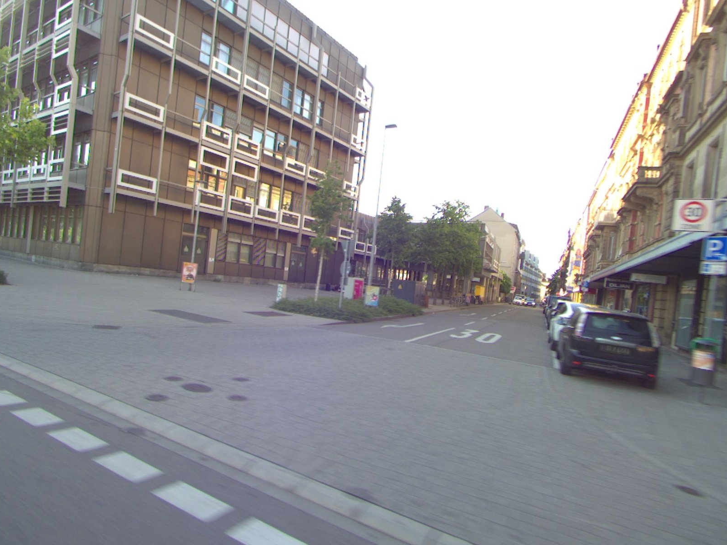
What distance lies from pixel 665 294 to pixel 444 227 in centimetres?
2013

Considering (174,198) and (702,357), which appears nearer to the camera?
(702,357)

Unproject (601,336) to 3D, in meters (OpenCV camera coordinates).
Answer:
(4.72, 1.23, 9.20)

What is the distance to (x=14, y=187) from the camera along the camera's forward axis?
1067 inches

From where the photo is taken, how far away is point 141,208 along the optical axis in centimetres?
2580

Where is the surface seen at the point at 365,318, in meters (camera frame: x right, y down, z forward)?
(0.07, 1.77, 17.91)

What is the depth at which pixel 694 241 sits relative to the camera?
10765 millimetres

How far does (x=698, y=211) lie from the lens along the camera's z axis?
8.63 metres

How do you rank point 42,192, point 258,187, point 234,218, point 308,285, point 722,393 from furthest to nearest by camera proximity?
point 308,285, point 258,187, point 234,218, point 42,192, point 722,393

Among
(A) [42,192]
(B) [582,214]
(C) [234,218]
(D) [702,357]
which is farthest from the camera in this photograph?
(B) [582,214]

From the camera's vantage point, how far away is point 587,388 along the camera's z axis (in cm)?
867

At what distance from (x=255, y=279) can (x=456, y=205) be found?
22394 mm

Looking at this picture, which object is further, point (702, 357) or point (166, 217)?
point (166, 217)

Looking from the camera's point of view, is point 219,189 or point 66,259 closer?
point 66,259

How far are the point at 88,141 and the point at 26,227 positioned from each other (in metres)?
9.70

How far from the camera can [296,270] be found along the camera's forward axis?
37.6 m

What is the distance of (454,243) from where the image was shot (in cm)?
3939

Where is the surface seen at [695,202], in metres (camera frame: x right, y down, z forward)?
(6.08, -1.24, 8.66)

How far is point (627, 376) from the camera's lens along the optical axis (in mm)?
9731

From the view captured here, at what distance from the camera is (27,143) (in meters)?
15.0

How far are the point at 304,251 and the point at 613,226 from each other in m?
25.1

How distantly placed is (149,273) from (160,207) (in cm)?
393

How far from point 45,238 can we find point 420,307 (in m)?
23.2
